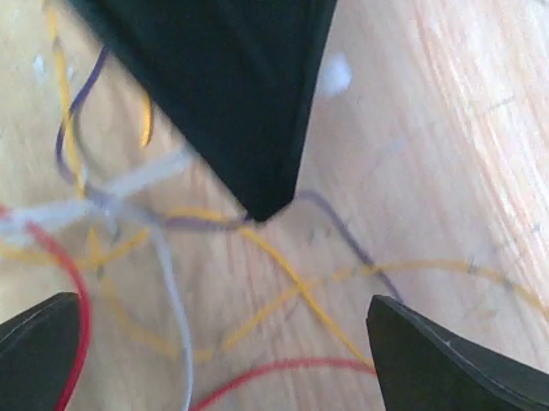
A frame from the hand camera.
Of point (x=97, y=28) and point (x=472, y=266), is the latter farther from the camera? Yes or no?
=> yes
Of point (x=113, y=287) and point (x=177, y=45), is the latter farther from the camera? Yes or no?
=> no
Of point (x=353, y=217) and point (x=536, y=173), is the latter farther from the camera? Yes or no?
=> yes
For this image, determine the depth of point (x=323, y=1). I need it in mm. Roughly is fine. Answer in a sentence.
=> The camera is 114 millimetres from point (x=323, y=1).
